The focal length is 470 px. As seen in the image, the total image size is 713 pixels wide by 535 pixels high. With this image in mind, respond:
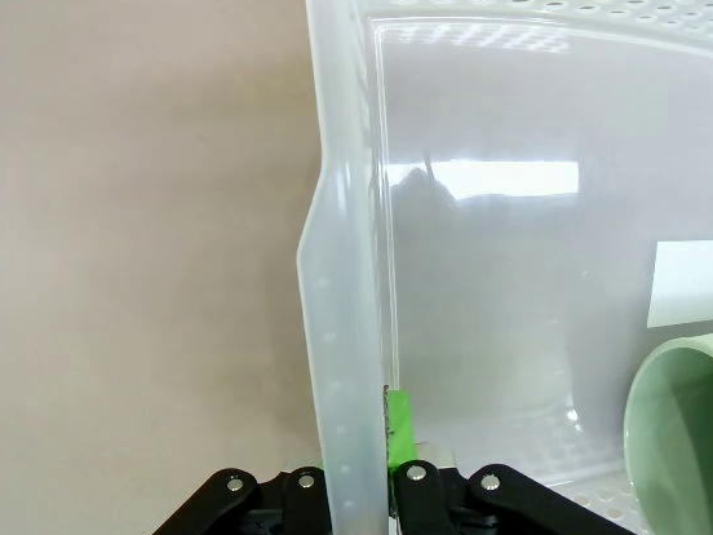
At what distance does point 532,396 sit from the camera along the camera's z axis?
6.97 inches

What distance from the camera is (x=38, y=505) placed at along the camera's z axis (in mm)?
177

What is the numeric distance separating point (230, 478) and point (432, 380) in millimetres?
94

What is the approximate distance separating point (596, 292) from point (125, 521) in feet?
0.77

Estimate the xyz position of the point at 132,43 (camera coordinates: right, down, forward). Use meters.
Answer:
(-0.079, -0.080, 0.141)

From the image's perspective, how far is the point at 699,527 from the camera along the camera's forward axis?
0.14m

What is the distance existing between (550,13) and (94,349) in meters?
0.21

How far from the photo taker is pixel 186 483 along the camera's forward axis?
18.2 centimetres

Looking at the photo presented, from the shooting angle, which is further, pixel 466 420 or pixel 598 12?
pixel 466 420

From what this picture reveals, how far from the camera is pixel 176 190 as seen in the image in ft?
0.50

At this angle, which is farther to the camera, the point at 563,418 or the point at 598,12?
the point at 563,418

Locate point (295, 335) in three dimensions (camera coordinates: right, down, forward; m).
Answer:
(-0.023, 0.025, 0.171)

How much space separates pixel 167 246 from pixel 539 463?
0.18 m

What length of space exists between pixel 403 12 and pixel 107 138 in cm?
11.0

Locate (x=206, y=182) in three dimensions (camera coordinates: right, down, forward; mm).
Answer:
(-52, -29, 154)

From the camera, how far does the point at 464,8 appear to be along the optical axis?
13.2 cm

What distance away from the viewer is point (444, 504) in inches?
3.43

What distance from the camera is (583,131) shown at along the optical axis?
153 millimetres

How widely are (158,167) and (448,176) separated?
0.10 m

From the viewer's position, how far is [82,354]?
0.16 metres
